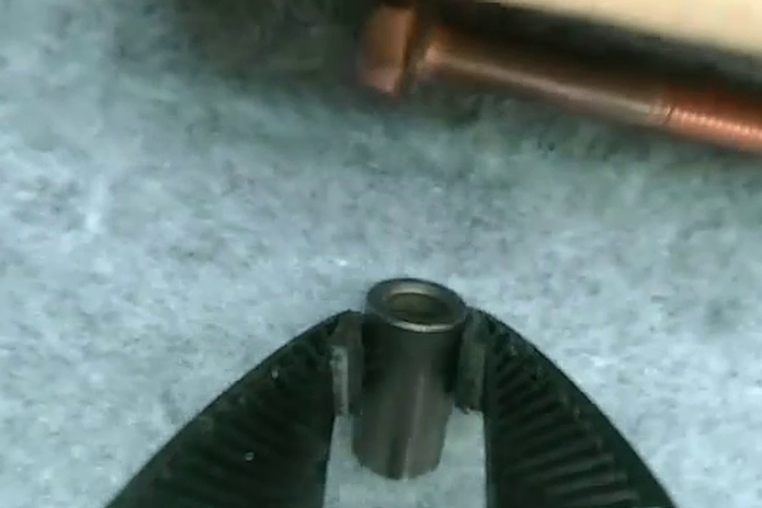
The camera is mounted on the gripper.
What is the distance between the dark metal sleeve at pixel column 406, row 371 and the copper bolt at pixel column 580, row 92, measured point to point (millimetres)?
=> 54 mm.
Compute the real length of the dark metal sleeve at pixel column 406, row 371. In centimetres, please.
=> 3.7 cm.
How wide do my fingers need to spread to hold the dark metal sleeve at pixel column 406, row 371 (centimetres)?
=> 1.6 cm.
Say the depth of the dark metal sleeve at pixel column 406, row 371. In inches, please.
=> 4.3 in.
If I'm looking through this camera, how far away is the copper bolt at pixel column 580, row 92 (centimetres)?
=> 9.7 cm.
